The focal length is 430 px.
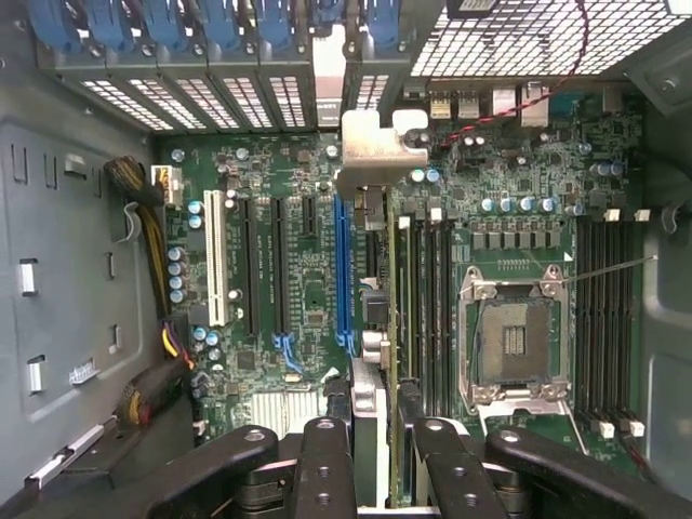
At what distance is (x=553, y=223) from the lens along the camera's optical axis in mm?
286

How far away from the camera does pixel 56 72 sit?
0.170 meters

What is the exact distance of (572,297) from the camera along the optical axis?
0.290m

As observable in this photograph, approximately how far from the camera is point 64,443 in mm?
179

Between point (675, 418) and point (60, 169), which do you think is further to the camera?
point (675, 418)

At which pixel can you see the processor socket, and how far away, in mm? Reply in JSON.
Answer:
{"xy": [513, 340], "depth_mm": 289}

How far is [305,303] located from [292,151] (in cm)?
10.0

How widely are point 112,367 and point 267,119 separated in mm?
161

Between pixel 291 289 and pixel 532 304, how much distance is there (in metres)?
0.163

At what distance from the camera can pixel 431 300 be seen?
0.284m

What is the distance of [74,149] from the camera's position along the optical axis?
0.192 m

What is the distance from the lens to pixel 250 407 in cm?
28.5

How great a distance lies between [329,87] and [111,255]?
0.467ft

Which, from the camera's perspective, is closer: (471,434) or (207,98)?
(207,98)

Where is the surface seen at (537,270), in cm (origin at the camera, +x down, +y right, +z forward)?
(0.4, 13.1, 28.8)

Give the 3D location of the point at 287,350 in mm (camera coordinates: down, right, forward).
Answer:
(55, -37, 272)

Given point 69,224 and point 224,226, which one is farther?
point 224,226

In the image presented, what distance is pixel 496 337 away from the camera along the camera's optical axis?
0.288 meters

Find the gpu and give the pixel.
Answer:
(373, 324)

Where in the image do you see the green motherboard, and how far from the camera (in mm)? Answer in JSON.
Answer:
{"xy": [291, 314], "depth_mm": 284}
